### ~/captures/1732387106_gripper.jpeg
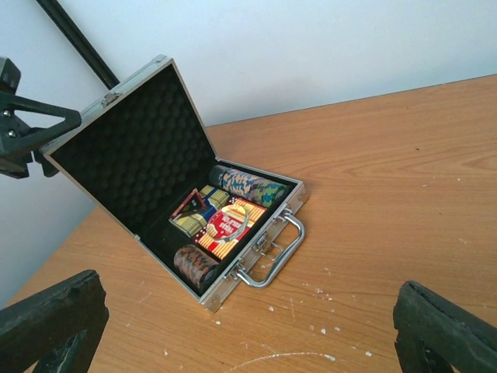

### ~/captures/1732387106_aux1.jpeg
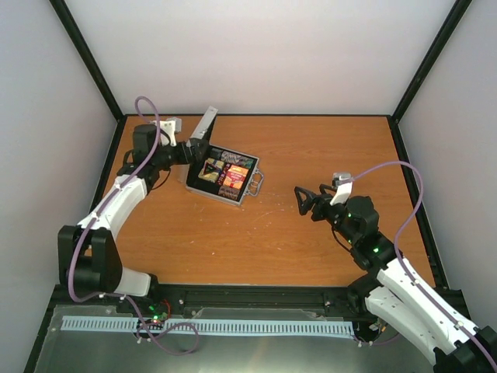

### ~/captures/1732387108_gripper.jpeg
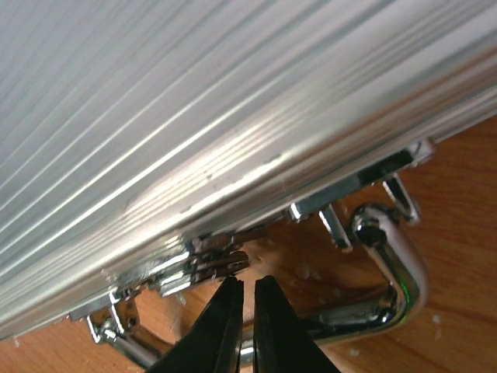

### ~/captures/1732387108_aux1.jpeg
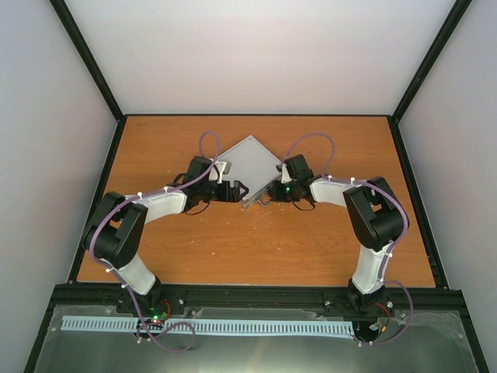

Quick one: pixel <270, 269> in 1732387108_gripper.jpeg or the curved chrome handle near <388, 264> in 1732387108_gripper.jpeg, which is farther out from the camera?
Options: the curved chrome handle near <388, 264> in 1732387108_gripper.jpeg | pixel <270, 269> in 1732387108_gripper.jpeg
pixel <270, 269> in 1732387108_gripper.jpeg
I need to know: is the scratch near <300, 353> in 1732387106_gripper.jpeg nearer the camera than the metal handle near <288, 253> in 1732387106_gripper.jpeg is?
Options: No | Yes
Yes
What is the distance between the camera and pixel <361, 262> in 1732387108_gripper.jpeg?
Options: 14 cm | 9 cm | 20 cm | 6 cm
9 cm
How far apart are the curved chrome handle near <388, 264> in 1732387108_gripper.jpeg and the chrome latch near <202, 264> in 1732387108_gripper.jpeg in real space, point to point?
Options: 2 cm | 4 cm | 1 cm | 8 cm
4 cm
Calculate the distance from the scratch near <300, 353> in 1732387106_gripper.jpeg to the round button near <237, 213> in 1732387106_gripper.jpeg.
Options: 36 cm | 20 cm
20 cm
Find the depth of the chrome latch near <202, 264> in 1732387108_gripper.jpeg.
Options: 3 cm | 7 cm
7 cm
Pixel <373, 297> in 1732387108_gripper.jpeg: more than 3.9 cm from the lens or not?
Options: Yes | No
Yes
